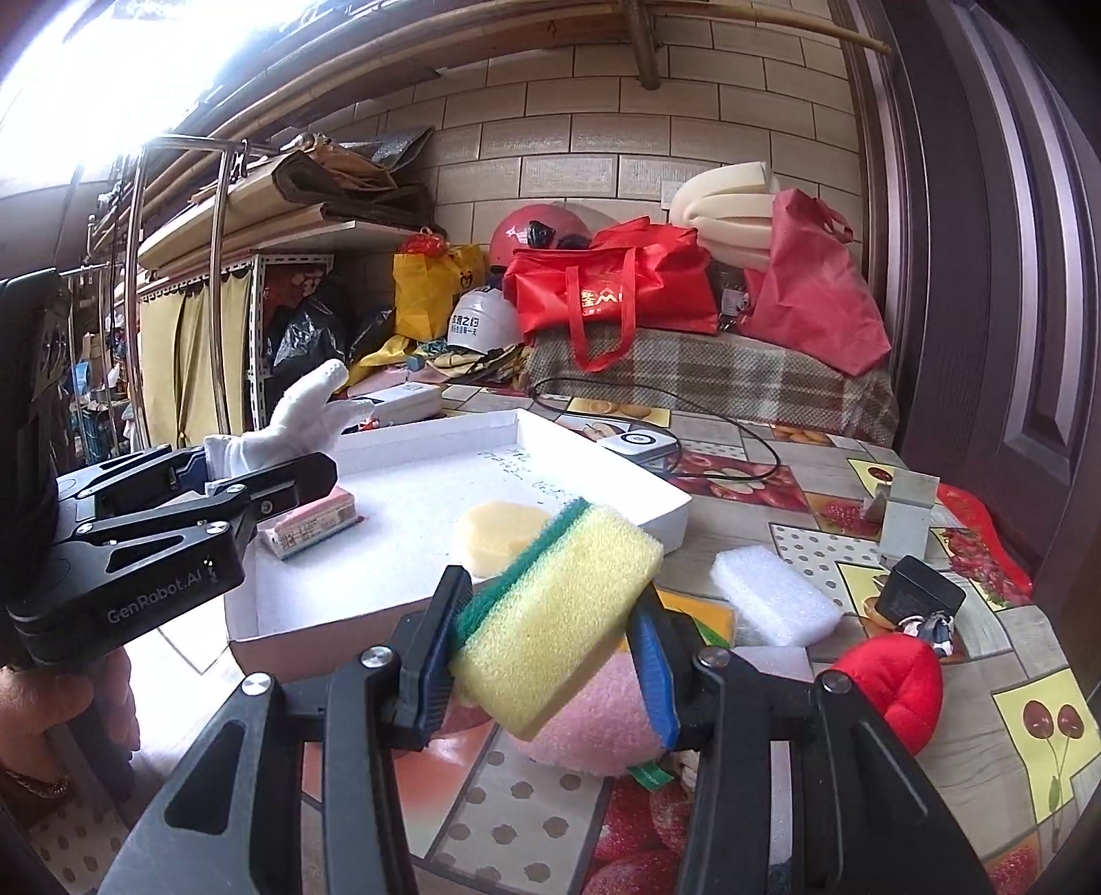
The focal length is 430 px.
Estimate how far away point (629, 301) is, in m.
0.67
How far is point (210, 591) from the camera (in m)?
0.09
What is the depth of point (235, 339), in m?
0.88
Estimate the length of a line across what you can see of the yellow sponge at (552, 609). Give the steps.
True span ≈ 3.3 cm
Edges: (507, 568), (607, 659)
Span in the image = √((607 − 507)² + (659 − 568)²) = 135 px
